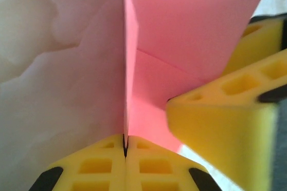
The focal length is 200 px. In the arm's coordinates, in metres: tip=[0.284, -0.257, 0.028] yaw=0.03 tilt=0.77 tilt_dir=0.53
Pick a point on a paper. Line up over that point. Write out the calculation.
Paper: at (194, 15)
Going straight down, the gripper lands at: (107, 136)
Error right in the image ≈ 0.033 m
Error up in the image ≈ 0.062 m
Image right, in the arm's axes = (cos(yaw), sin(yaw)) = (cos(0.03), sin(0.03)) = (1.000, 0.030)
Image up, in the arm's axes = (-sin(yaw), cos(yaw)) = (-0.030, 1.000)
Move = error right · image right + error up · image up = 0.033 · (1.000, 0.030) + 0.062 · (-0.030, 1.000) = (0.031, 0.063) m
Target = tip + move = (0.284, -0.257) + (0.031, 0.063) = (0.315, -0.194) m
Length of the move = √(0.031² + 0.063²) = 0.070 m
Lined up before the move (within 0.02 m)? 0.070 ≥ 0.02, so no
